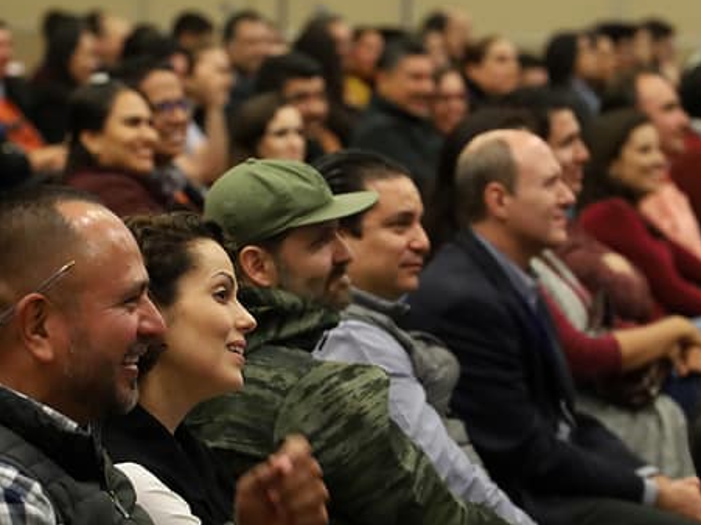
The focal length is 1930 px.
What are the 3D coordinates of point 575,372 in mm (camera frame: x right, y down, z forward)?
(533, 260, 4595)

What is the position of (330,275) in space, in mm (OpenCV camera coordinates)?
(-36, 23, 3416)

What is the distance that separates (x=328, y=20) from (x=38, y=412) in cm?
766

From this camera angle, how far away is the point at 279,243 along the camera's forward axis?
11.0ft

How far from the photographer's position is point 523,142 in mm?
4382

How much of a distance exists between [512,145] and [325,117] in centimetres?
308

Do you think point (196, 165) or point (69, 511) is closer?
point (69, 511)

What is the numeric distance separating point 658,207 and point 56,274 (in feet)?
13.6

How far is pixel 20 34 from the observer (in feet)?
40.6

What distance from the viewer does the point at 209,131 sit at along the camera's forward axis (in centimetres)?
805

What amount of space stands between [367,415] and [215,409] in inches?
9.2

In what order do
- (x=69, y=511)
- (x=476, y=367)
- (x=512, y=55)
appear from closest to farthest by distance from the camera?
(x=69, y=511), (x=476, y=367), (x=512, y=55)

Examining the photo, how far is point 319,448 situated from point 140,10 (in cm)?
988

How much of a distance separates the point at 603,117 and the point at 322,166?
237 centimetres

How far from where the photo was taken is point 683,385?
16.3ft

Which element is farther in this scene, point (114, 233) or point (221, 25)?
point (221, 25)

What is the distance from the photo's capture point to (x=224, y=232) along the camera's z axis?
10.9 feet

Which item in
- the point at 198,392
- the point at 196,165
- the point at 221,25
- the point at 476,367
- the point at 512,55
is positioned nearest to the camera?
the point at 198,392

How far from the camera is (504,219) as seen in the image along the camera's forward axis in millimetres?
4307

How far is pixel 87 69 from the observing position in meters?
8.90

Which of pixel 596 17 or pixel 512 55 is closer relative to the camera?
pixel 512 55

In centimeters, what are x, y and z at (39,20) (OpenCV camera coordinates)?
(-201, -156, 1242)

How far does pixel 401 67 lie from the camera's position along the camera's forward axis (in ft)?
24.8
